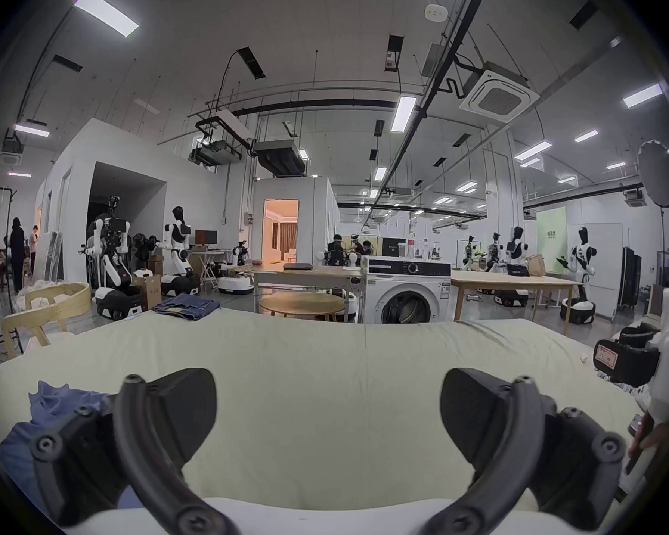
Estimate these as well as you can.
Input: How far away from the viewer does the surface at (296, 299) sit, in feet? Just the number.
Output: 6.1
Input: ok so the surface at (155, 359) and the surface at (227, 309), which one is further away from the camera in this shot
Output: surface at (227, 309)
Input: what depth is the surface at (208, 247) at
I need it in feet. Just the number.
Output: 15.8
Input: Work out how far the surface at (365, 229) is from the camera's viewpoint. I need it in feet. Just the number.
Output: 26.0
Input: Looking from the camera, how much further away is the surface at (189, 161) than the surface at (209, 120), in feet? Just the number.
Output: 2.6
